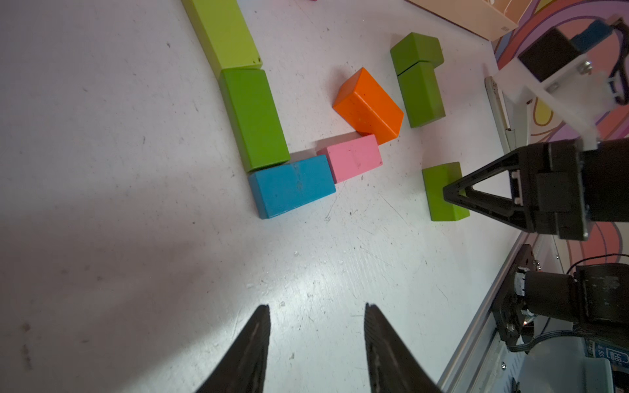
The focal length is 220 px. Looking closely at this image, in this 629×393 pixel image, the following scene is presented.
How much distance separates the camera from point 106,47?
116 mm

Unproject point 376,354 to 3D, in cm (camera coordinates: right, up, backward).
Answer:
(2.2, -5.3, -7.7)

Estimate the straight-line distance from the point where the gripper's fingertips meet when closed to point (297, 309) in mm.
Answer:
68

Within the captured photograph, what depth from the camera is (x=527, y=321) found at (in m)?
0.358

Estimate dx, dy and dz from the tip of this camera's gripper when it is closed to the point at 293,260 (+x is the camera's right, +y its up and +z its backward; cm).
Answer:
(-1.6, 0.5, -6.4)

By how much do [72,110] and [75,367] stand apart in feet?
0.361

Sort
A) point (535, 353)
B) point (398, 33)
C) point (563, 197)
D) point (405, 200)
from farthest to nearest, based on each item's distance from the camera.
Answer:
point (535, 353) → point (398, 33) → point (405, 200) → point (563, 197)

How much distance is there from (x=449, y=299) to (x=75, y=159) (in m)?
0.346

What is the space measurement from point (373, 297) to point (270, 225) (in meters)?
0.115

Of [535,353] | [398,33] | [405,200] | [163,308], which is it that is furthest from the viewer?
[535,353]

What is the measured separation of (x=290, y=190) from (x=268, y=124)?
1.70 inches

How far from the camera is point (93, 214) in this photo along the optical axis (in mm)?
105

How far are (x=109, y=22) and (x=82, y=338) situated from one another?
0.149m

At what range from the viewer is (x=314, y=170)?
0.529 feet

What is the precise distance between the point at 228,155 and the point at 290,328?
0.118 meters

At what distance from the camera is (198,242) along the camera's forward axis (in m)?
0.128

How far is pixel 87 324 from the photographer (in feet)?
0.327

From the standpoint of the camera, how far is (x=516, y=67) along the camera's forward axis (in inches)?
7.53

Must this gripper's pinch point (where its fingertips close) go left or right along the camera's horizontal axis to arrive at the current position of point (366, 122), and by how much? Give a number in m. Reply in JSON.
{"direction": "right", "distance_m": 0.046}

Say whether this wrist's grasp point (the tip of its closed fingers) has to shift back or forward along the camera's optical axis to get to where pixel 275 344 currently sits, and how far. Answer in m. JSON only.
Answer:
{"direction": "forward", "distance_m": 0.049}

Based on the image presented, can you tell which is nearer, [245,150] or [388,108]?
[245,150]

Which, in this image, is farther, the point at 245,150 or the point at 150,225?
the point at 245,150

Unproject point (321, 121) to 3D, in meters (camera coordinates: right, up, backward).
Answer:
(0.005, 0.059, -0.191)

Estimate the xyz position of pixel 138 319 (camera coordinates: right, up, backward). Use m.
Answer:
(-0.088, -0.059, -0.109)

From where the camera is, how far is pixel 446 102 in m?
0.324

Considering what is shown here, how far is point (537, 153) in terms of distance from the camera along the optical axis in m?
0.177

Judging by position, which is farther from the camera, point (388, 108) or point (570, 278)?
point (570, 278)
